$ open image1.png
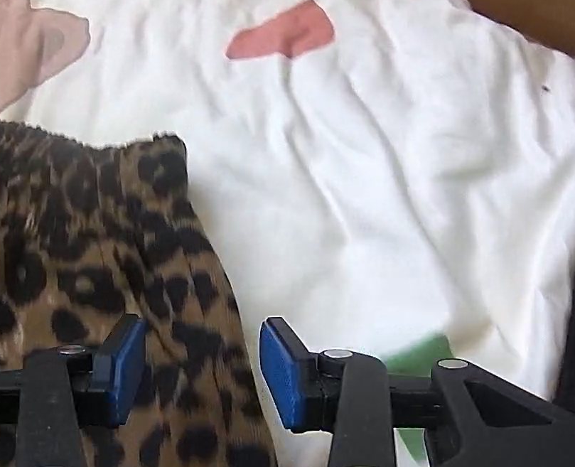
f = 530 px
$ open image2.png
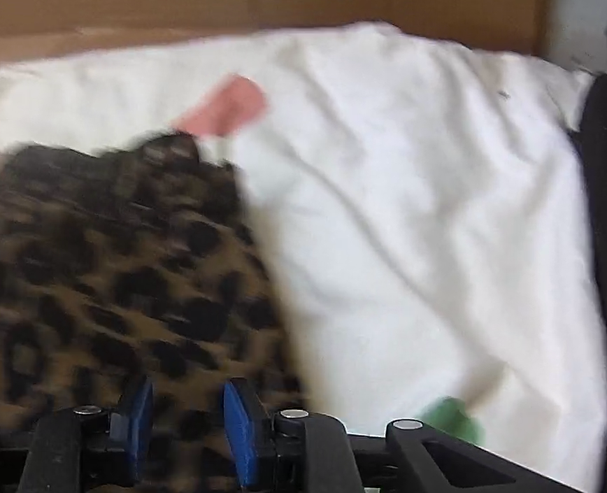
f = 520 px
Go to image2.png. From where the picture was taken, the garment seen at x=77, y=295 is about 19.4 centimeters away.
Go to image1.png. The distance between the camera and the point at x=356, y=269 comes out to 24.1 centimeters.
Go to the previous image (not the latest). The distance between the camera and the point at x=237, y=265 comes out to 24.0 centimeters.
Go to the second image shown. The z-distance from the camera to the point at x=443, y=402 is 17.4 centimeters.
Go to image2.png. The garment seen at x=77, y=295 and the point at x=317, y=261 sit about 10.4 centimeters from each other.
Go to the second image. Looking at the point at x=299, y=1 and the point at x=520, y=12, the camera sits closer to the point at x=520, y=12.
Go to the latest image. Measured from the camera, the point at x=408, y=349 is 19.4 centimeters away.
